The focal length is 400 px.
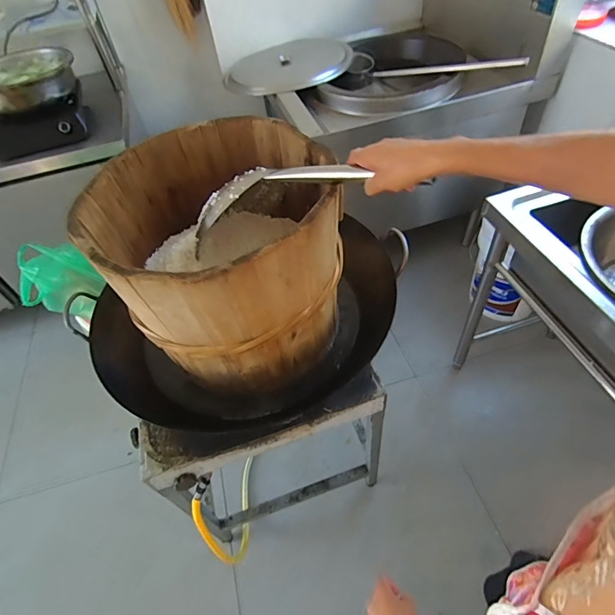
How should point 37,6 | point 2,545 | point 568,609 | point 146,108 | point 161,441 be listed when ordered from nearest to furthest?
point 568,609
point 161,441
point 2,545
point 37,6
point 146,108

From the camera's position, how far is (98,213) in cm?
63.0

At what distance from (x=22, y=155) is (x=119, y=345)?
3.234 ft

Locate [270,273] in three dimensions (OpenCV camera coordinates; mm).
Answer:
(-47, -43, 514)

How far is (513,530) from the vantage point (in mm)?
1202

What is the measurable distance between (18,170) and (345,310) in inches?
48.47

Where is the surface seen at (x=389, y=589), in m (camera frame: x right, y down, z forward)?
(0.115, 0.397, 0.566)

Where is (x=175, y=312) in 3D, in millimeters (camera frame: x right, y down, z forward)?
(-173, 6, 525)

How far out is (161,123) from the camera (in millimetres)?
1941

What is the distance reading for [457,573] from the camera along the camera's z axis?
1.144m

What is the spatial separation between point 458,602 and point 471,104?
4.949 ft

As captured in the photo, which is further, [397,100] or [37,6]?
[37,6]

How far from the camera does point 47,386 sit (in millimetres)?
1564

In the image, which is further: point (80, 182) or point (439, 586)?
point (80, 182)

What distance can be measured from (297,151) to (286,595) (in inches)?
44.58

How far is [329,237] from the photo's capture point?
1.962ft

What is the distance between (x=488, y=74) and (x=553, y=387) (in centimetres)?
107.5

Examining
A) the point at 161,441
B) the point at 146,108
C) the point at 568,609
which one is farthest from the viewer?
the point at 146,108

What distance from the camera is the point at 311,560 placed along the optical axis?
1.150 meters

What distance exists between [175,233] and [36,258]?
551 mm

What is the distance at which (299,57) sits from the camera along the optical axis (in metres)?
1.624

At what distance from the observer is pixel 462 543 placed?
1.197 meters

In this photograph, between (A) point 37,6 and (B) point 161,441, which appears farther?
(A) point 37,6
